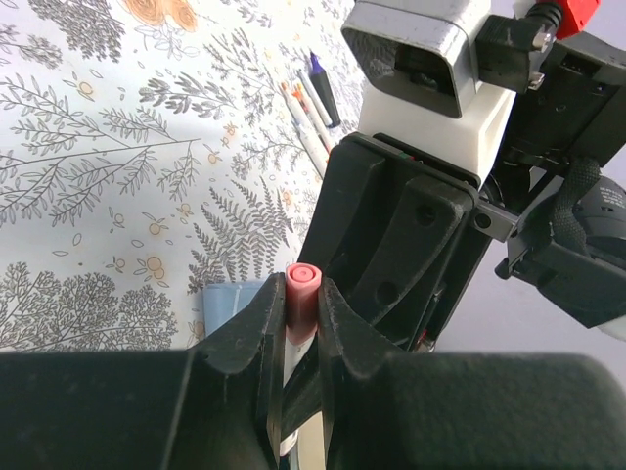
Prompt: what's the real distance point column 133, row 76 to point column 298, row 149
(in cm)
Response: Around 21.3 centimeters.

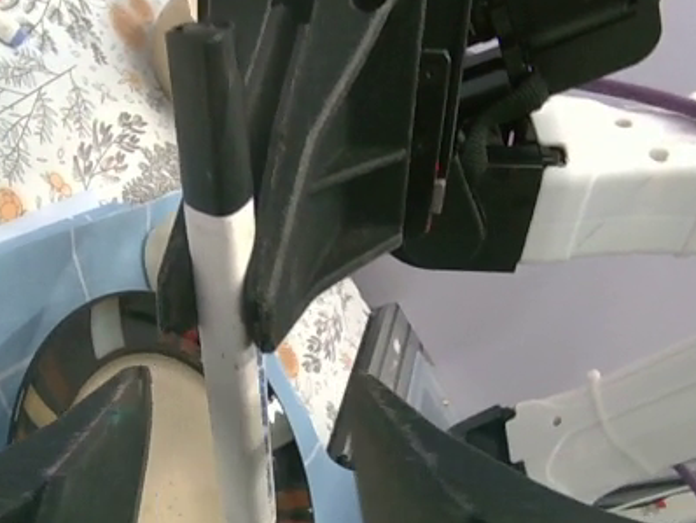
Prompt: what's the real distance point column 478, row 326 to point column 97, row 154
(in cm)
Response: Around 48.7 centimeters.

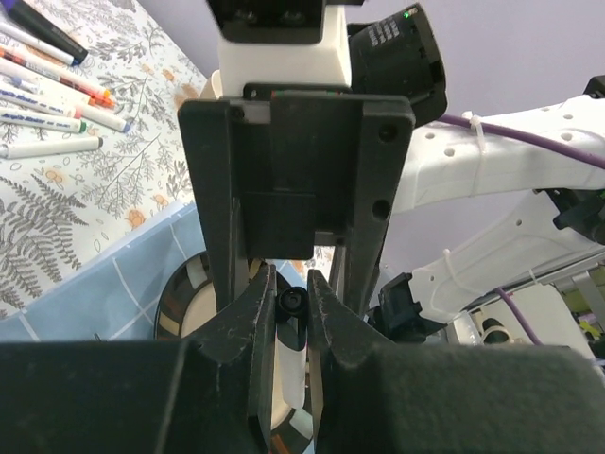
Prompt: what's the real distance point column 38, row 331 to point column 430, row 33
(in cm)
Response: Around 31.9 centimeters.

